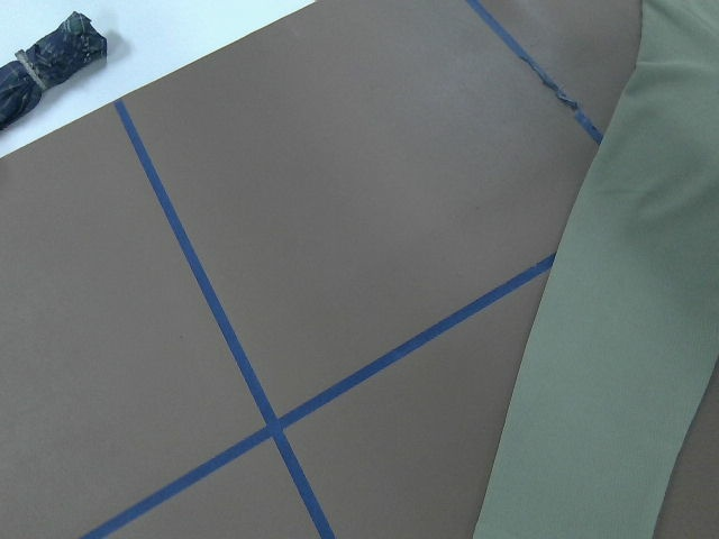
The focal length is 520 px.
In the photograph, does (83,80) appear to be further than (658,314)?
Yes

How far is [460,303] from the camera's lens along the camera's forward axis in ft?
1.521

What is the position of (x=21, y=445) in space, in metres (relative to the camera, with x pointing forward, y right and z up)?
(0.447, -0.291, -0.149)

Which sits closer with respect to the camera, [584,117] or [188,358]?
[188,358]

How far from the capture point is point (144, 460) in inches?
17.13

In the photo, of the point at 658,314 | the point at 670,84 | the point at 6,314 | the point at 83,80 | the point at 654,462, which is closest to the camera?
the point at 654,462

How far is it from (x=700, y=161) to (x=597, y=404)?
10.26 inches

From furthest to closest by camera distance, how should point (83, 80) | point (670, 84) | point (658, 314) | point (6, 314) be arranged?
point (83, 80) > point (670, 84) > point (6, 314) > point (658, 314)

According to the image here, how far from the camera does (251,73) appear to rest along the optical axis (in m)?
0.577

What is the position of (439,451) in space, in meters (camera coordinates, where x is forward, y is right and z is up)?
(0.420, 0.064, -0.144)

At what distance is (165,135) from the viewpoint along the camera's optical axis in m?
0.555

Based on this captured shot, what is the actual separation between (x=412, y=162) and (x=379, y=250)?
0.333 ft

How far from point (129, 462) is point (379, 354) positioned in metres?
0.227

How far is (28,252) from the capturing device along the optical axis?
0.516 m

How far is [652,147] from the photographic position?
505 mm

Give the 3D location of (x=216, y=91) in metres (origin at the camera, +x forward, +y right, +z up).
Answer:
(0.571, -0.157, 0.198)

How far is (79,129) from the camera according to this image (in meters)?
0.568

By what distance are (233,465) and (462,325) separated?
225mm

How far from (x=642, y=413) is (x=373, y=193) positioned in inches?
11.83

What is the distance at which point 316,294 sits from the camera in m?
0.477

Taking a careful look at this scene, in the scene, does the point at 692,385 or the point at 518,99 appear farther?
the point at 518,99

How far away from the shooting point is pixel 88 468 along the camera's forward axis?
43.6 centimetres

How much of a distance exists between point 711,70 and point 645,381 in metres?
0.338
